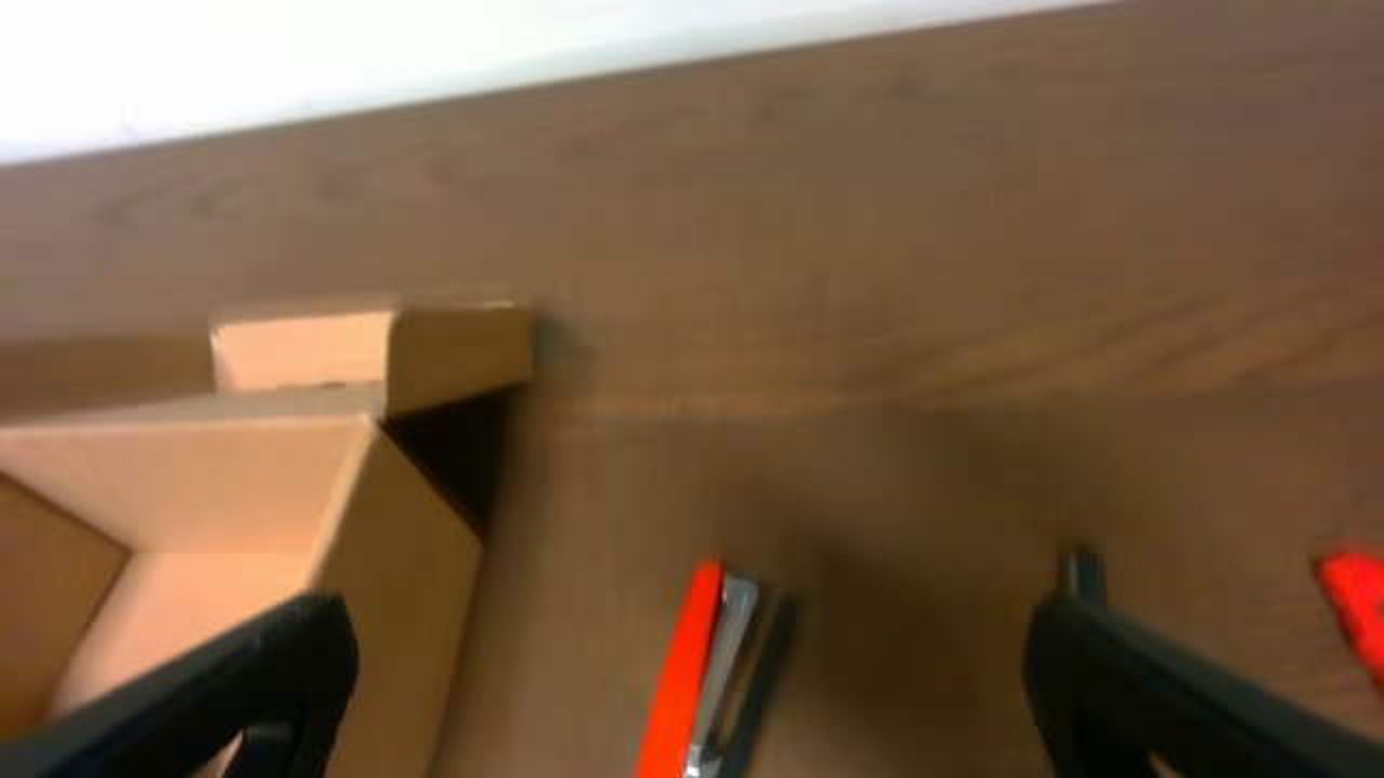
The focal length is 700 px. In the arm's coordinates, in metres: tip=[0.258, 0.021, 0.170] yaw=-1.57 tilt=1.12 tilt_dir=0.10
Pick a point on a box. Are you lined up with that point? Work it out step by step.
Box: at (195, 506)
Going straight down, the gripper lands: below the picture
Gap right in the picture ≈ -0.243 m
Gap up in the picture ≈ 0.114 m
Picture right, in the arm's axes = (cos(yaw), sin(yaw)) = (cos(-1.57), sin(-1.57)) = (0.001, -1.000)
Picture up, in the arm's axes = (-sin(yaw), cos(yaw)) = (1.000, 0.001)
Move = gap right × picture right + gap up × picture up = -0.243 × (0.001, -1.000) + 0.114 × (1.000, 0.001) = (0.114, 0.243) m
Target = tip + move = (0.258, 0.021) + (0.114, 0.243) = (0.372, 0.264) m
Distance to move = √(0.114² + 0.243²) = 0.268 m
Lined up (within 0.02 m)? 0.268 ≥ 0.02, so no
